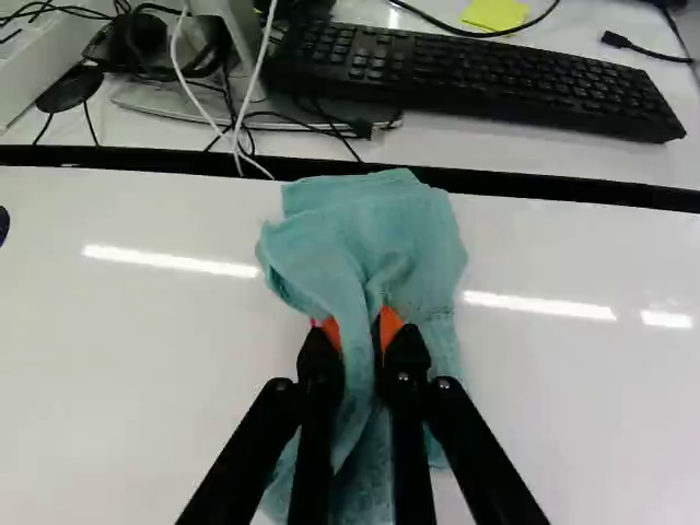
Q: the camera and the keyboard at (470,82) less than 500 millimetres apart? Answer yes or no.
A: yes
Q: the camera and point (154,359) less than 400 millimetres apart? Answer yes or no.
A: yes
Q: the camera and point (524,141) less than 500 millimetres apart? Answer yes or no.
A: yes
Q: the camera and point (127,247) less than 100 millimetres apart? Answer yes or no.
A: no
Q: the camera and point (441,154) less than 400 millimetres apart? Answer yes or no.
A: yes
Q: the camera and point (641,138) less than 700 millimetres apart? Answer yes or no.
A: yes
